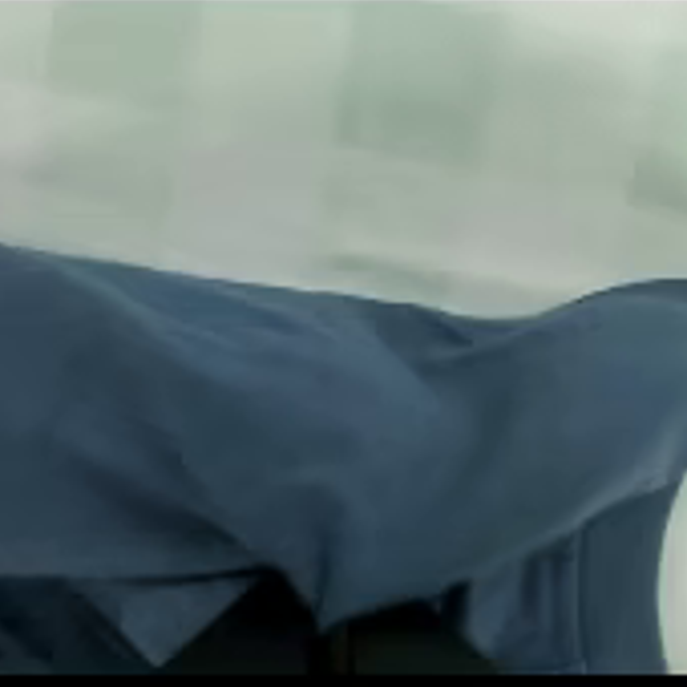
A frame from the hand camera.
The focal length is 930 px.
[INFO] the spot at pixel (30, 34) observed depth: 247 mm
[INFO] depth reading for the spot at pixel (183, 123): 246 mm
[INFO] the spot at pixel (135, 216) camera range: 248 mm
